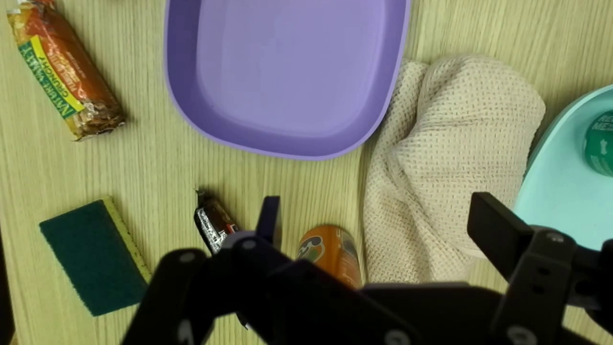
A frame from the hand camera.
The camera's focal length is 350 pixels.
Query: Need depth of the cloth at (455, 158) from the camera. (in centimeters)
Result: Around 24.7 centimeters.
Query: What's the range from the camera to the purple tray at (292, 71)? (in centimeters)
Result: Around 30.2 centimeters.
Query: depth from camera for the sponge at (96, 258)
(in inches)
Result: Around 13.3 inches.
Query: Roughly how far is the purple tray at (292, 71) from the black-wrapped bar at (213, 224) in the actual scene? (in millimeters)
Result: Around 151 millimeters.
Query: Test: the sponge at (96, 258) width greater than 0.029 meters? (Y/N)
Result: Y.
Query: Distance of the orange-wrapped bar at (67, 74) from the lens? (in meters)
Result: Around 0.290 meters.
